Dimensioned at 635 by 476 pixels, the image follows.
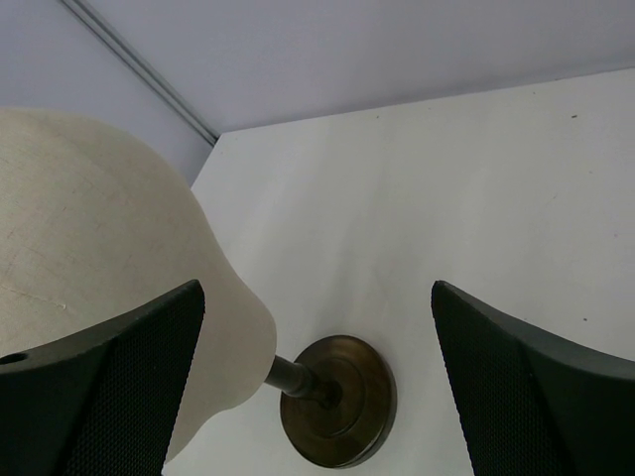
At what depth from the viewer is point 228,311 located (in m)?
0.26

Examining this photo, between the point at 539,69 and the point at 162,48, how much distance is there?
2.343ft

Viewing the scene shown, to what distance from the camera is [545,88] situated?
1.862 ft

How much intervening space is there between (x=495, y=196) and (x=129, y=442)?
52.1 cm

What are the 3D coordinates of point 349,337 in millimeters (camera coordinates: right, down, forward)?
(36, 126, 504)

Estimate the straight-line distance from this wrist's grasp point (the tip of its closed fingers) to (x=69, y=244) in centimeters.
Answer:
12.6

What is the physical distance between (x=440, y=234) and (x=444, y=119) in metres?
0.22

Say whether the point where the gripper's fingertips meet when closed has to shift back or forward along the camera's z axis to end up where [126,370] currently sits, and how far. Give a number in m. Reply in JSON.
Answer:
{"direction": "back", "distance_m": 0.059}

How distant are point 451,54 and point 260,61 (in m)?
0.36

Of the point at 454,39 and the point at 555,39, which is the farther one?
the point at 454,39

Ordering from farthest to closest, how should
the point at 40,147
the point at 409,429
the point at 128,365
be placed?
the point at 409,429, the point at 40,147, the point at 128,365

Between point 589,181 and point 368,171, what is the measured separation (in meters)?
0.32

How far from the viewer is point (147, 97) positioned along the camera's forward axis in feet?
2.96

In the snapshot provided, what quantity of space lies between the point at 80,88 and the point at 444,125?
725mm

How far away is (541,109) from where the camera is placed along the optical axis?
55.2cm

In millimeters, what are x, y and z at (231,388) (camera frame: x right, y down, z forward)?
(-63, 103, 270)

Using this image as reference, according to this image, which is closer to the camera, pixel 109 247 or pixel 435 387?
pixel 109 247

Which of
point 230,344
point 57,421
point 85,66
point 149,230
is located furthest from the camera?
point 85,66

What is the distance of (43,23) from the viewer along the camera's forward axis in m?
0.73

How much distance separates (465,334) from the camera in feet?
0.38

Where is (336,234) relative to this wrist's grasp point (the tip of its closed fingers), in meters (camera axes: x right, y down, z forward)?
(0.025, -0.026, 0.482)

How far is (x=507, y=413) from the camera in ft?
0.29

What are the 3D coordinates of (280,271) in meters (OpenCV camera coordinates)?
(-0.070, 0.052, 0.654)

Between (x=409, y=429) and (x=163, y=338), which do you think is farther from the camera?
(x=409, y=429)

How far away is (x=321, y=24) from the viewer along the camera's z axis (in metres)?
0.63

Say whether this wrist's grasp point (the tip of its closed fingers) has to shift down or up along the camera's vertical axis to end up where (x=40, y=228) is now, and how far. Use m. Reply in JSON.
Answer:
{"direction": "up", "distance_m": 0.022}

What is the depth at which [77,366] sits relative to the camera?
0.07 metres
